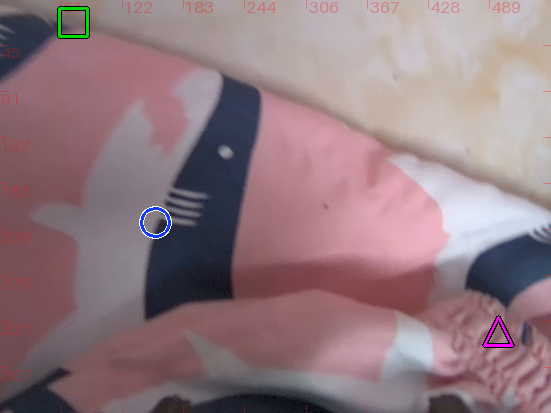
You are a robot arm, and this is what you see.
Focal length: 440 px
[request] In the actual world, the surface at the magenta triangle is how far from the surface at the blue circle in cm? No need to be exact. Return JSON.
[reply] {"value_cm": 11}
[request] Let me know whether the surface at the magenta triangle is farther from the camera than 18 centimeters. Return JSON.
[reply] {"value": false}
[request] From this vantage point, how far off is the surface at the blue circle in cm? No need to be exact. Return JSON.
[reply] {"value_cm": 13}
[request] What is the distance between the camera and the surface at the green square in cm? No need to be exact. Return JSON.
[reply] {"value_cm": 14}
